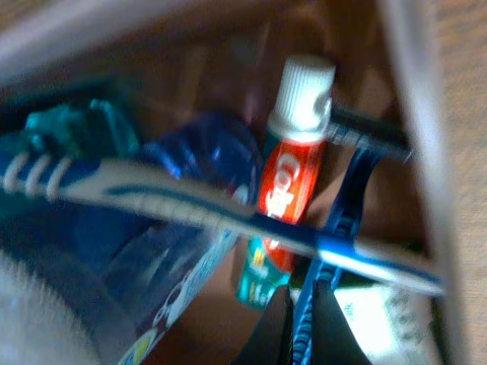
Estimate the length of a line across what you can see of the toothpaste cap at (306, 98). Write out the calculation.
Physical size ≈ 1.7 cm
Edges: (279, 91), (331, 105)
Apparent size = √((331 − 279)² + (105 − 91)²) = 54 px
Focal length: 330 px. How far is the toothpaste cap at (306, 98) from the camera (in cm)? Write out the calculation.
Depth = focal length × physical size / apparent size = 330 × 1.7 / 54 = 10.4 cm
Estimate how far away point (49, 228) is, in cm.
7.5
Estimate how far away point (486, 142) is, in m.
0.111
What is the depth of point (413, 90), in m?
0.111
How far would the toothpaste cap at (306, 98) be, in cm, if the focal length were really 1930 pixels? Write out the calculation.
Depth = focal length × physical size / apparent size = 1930 × 1.7 / 54 = 60.8 cm
